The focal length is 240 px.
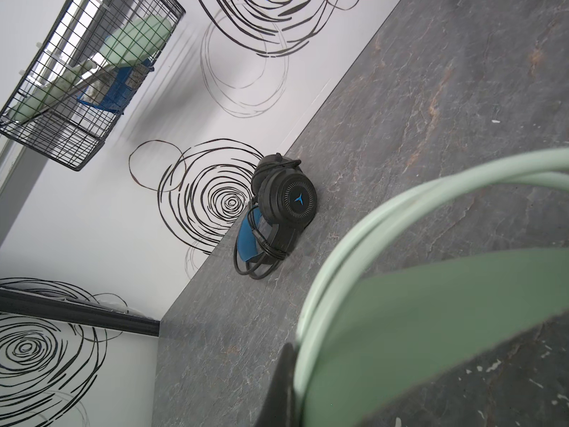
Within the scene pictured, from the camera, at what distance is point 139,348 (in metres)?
0.69

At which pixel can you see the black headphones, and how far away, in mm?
(282, 211), 375 mm

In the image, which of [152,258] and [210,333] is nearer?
[210,333]

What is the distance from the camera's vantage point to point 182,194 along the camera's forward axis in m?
0.64

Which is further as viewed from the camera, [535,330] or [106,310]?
[106,310]

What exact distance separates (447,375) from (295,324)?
0.652 ft

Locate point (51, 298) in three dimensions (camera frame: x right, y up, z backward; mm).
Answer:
(-568, -195, -626)

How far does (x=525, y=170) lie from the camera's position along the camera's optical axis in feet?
0.17

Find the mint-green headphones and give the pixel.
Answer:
(443, 317)

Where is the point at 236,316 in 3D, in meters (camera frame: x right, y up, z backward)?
(-0.090, -0.185, -0.463)

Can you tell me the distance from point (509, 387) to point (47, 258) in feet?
2.81

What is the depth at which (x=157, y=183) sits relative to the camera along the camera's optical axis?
0.61 meters

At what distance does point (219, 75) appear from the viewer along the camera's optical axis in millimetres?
541

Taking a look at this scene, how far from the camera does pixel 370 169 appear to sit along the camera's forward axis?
0.38 m

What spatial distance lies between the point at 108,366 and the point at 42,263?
27.8 cm

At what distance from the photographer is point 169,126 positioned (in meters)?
0.56

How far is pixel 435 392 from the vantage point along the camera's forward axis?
20.1 centimetres

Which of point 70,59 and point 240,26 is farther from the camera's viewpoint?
point 240,26

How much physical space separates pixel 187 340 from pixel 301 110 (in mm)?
588
